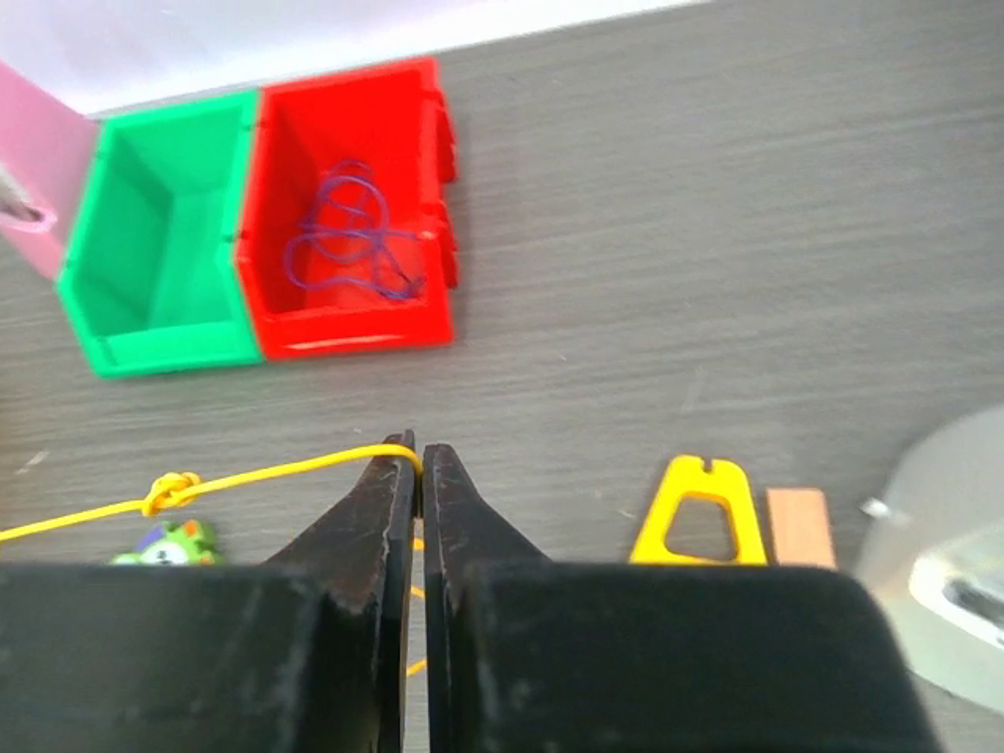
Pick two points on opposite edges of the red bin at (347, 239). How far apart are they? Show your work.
Real size ≈ 12.1 cm
Edges: (241, 218), (441, 200)
Size in the image = sqrt((441 - 241)^2 + (218 - 200)^2) = 201 px
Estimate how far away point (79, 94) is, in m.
0.622
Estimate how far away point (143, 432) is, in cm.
45.5
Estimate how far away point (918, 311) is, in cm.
37.1
